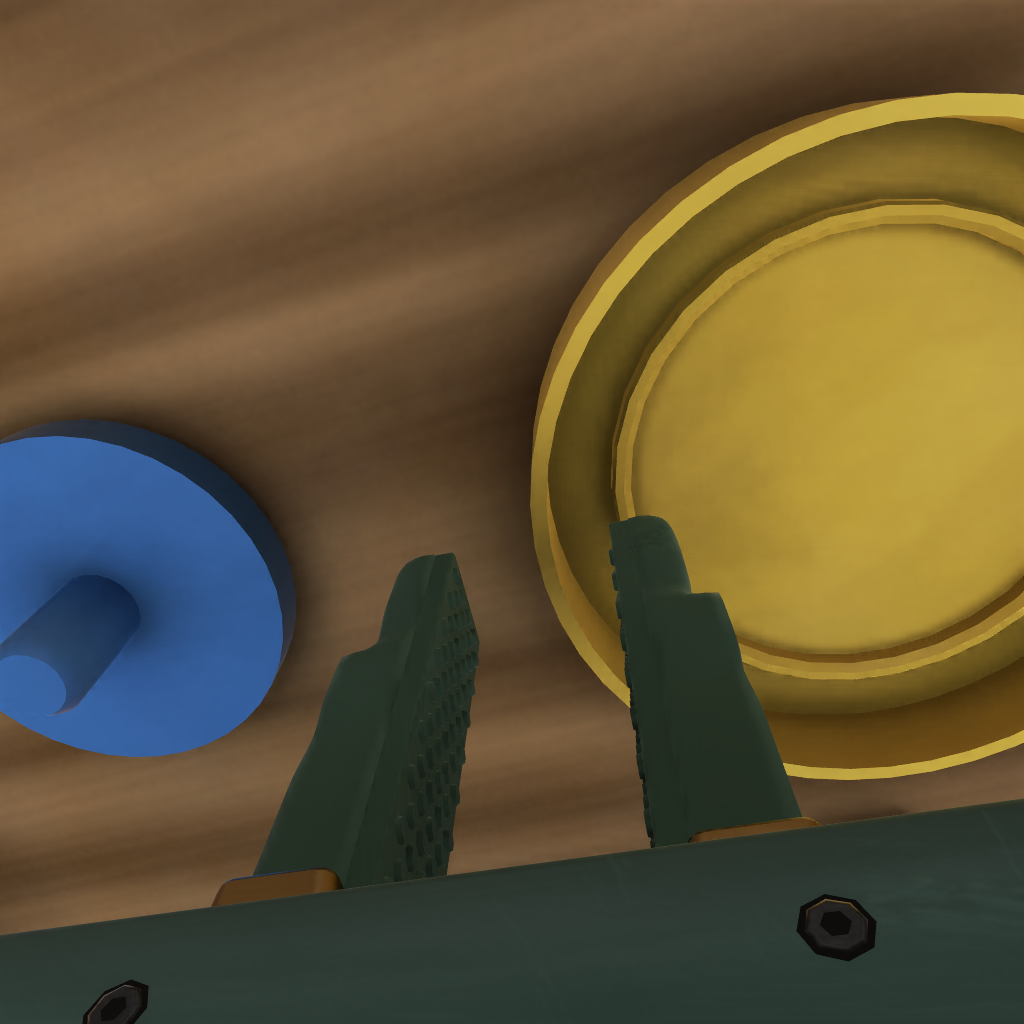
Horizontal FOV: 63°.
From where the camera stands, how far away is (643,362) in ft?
0.52

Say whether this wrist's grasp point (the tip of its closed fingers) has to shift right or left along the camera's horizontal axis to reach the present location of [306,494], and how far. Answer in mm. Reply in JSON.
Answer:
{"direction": "left", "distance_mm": 50}

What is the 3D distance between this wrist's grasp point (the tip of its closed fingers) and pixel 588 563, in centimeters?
3.1

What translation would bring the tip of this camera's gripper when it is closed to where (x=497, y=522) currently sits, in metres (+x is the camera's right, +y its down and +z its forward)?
(-0.009, -0.011, 0.030)

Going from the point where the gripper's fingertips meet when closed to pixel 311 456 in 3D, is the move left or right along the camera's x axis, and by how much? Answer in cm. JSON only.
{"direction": "left", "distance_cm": 4.8}

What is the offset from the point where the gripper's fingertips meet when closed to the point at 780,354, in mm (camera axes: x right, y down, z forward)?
(46, -43, 9)

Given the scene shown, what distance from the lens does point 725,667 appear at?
0.10 meters

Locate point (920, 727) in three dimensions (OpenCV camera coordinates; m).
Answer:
(0.090, 0.048, 0.186)

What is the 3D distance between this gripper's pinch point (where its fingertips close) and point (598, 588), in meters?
0.04

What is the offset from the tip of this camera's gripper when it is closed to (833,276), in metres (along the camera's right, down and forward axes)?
(0.054, -0.056, 0.002)

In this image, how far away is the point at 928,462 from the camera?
169mm

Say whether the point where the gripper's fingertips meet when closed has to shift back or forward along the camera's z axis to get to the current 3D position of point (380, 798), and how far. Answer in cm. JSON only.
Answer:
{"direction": "back", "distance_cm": 5.8}

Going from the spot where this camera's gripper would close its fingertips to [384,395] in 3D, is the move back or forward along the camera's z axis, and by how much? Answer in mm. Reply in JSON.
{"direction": "forward", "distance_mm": 20}

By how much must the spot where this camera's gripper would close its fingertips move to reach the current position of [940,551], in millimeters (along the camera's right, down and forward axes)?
(85, -5, 25)

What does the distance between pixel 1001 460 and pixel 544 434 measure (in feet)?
0.31

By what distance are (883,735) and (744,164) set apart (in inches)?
4.98

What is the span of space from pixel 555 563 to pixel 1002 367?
0.09 meters

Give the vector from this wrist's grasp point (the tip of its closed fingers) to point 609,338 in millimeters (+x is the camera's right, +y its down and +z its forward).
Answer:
(13, -46, 9)

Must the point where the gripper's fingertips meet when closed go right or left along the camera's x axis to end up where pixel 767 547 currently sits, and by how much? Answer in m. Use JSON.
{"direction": "right", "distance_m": 0.049}

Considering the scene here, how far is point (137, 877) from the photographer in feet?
0.76
